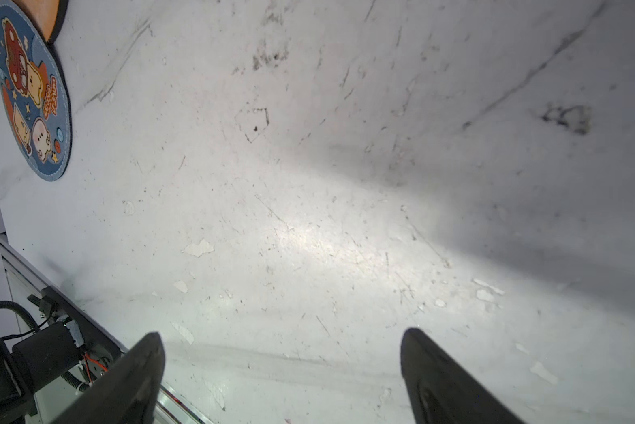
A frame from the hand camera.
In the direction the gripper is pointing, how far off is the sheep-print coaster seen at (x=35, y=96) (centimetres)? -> Approximately 25 centimetres.
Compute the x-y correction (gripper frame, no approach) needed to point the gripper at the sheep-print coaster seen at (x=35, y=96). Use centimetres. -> Left 28 centimetres, up 4 centimetres.
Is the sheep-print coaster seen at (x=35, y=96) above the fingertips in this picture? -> Yes.
